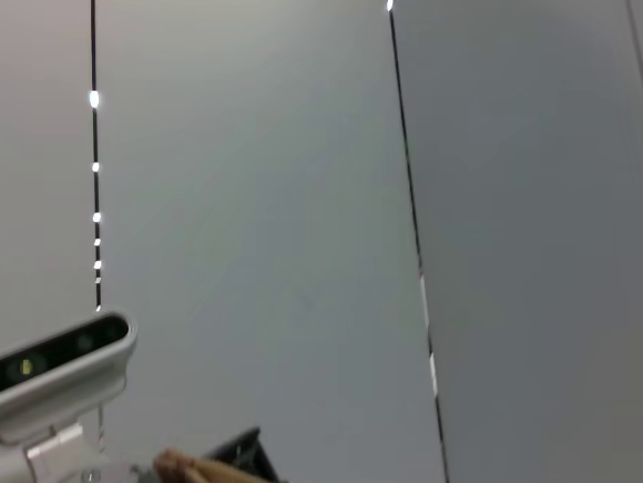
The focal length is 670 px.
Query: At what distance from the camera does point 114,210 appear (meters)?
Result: Close to 0.792 meters.
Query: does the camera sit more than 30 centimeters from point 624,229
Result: yes
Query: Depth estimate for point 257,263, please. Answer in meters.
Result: About 0.841 meters from the camera.
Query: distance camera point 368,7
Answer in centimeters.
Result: About 99.0 centimeters from the camera.
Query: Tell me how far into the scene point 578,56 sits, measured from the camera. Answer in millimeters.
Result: Somewhere near 652 millimeters.
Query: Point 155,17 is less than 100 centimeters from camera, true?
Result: yes
